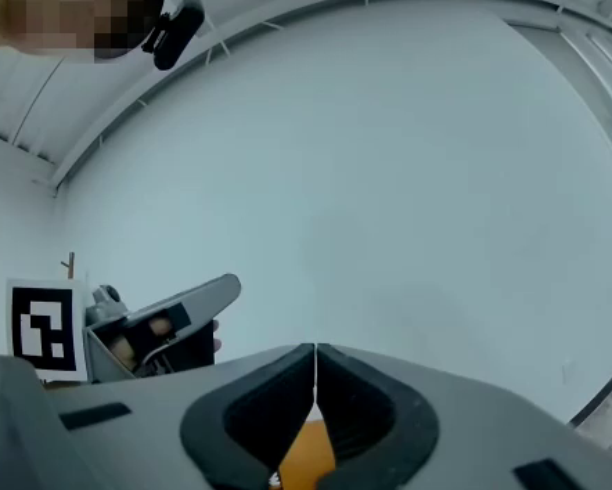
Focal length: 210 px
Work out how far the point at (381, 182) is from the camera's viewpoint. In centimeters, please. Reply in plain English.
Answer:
From the lens, the point at (381, 182) is about 70.1 centimetres away.
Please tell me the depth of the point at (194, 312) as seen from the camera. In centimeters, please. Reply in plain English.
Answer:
From the viewpoint of this photo, the point at (194, 312) is 16.3 centimetres away.
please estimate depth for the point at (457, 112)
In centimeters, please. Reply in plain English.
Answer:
The photo places the point at (457, 112) at a depth of 66.6 centimetres.
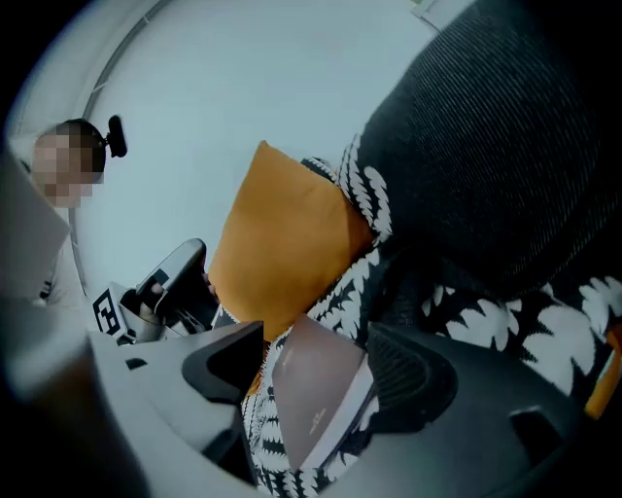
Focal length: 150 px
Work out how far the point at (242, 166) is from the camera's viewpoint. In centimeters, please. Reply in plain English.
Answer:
From the lens, the point at (242, 166) is about 49.8 centimetres away.
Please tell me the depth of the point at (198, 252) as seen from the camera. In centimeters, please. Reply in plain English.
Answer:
From the viewpoint of this photo, the point at (198, 252) is 15.8 centimetres away.
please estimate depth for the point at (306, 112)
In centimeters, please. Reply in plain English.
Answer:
The photo places the point at (306, 112) at a depth of 44.5 centimetres.
